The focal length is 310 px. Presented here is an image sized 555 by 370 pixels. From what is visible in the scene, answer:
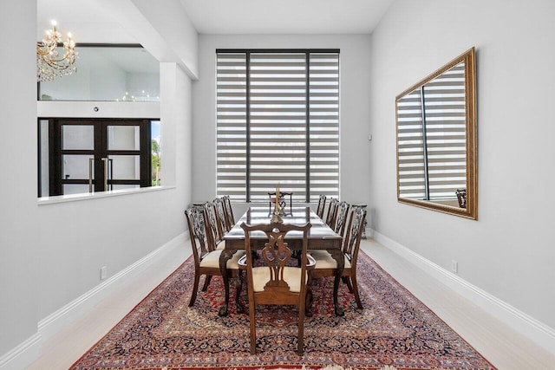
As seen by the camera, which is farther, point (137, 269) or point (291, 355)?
point (137, 269)

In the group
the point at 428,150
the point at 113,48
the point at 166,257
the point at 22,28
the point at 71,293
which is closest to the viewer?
the point at 22,28

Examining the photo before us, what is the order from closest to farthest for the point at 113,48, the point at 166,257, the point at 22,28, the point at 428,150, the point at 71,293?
the point at 22,28 < the point at 71,293 < the point at 428,150 < the point at 166,257 < the point at 113,48

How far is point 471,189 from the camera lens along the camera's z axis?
9.68ft

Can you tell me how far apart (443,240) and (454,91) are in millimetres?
1622

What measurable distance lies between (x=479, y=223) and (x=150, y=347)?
2956 mm

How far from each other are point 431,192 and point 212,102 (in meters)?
4.24

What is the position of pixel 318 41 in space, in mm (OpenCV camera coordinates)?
(804, -2811, 6012)

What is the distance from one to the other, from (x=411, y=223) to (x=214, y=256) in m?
2.84

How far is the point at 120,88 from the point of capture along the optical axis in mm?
5898

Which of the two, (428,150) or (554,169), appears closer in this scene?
(554,169)

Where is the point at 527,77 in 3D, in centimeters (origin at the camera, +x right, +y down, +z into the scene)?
(187, -81, 231)

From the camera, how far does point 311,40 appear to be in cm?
600

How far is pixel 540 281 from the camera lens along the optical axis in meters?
2.19

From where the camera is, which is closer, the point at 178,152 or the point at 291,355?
the point at 291,355

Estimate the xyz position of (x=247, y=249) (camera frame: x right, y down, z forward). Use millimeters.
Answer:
(-195, 425, 2012)

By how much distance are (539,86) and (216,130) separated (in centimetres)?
496

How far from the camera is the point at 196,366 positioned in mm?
1915

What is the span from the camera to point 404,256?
4492mm

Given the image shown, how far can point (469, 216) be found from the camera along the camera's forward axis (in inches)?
117

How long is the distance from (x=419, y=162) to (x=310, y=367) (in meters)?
2.97

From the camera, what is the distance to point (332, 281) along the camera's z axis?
11.4 feet

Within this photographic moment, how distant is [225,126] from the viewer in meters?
6.10
